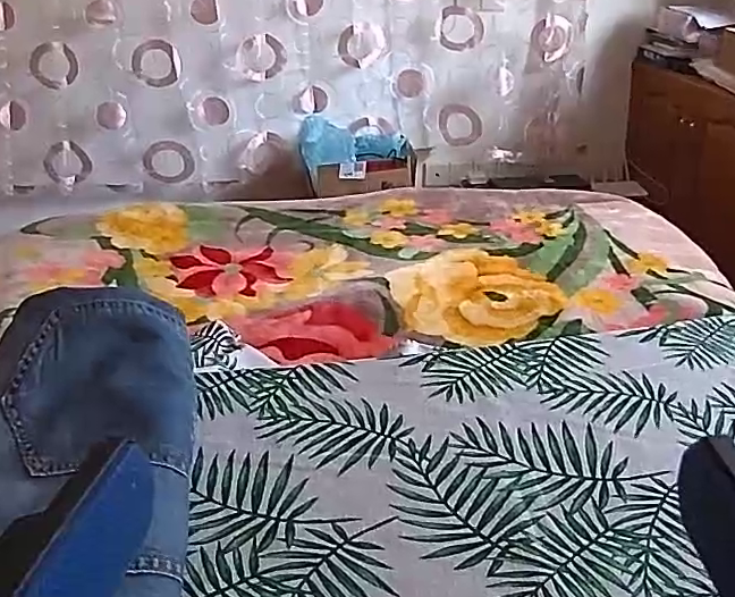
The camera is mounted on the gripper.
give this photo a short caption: folded jeans beside a colorful bed with floral and leaf-print covers.
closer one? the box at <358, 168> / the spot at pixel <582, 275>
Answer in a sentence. The nearer to the camera, of the box at <358, 168> and the spot at pixel <582, 275>, is the spot at pixel <582, 275>.
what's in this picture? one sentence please a bed with a flowery blanket and a leaf-print cover, with folded jeans at the left, a patterned curtain behind and a wooden cabinet at the right.
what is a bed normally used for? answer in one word sleeping
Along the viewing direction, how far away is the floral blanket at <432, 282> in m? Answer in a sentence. The distance between the camera and the floral blanket at <432, 282> comes out to 1.18 metres.
